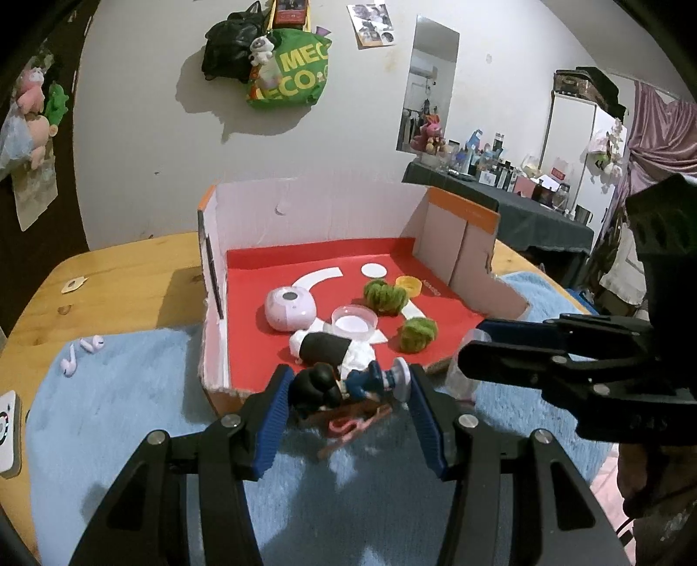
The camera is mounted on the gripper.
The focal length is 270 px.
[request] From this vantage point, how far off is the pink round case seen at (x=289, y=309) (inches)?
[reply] 8.7
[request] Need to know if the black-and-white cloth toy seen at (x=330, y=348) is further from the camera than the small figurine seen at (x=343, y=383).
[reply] Yes.
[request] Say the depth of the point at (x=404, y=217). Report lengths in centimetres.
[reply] 34.6
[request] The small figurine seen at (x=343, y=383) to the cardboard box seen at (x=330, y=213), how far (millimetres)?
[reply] 248
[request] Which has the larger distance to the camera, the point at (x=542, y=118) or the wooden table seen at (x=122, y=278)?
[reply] point at (x=542, y=118)
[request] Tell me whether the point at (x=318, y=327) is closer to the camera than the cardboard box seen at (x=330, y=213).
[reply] Yes.
